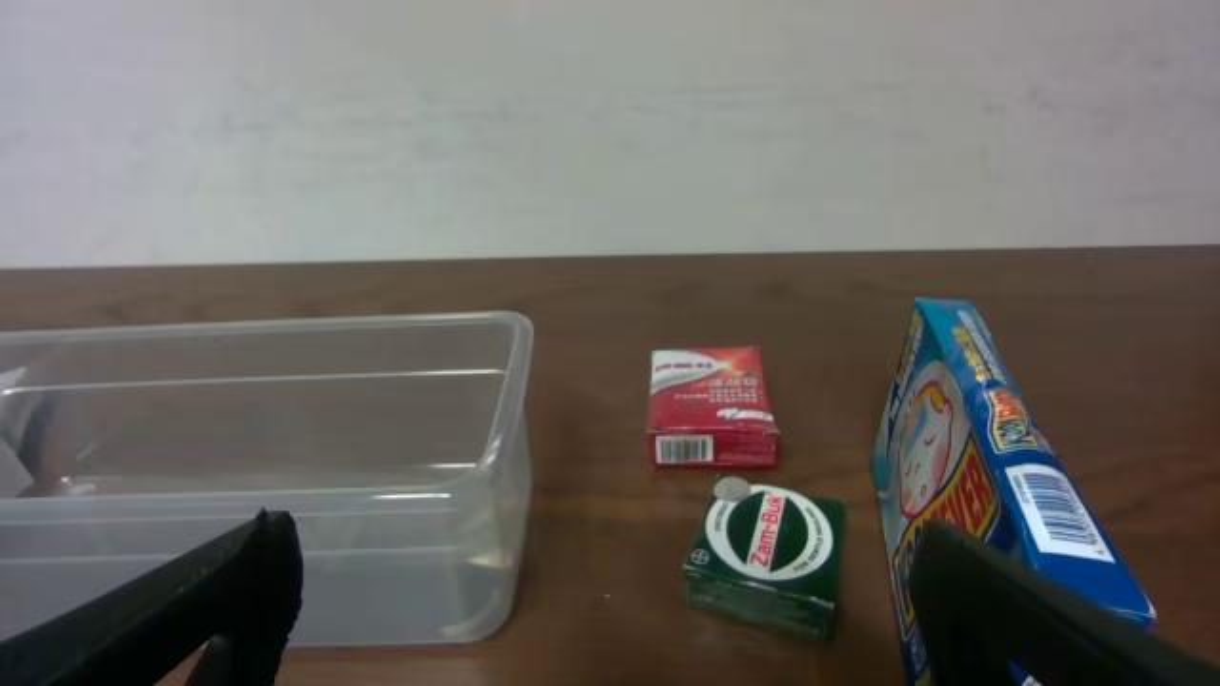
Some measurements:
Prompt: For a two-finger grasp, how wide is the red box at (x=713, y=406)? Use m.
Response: around 0.067 m

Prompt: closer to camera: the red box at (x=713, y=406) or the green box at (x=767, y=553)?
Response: the green box

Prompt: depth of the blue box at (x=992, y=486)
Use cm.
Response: around 19.9 cm

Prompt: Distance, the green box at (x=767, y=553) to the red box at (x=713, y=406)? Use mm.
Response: around 95 mm

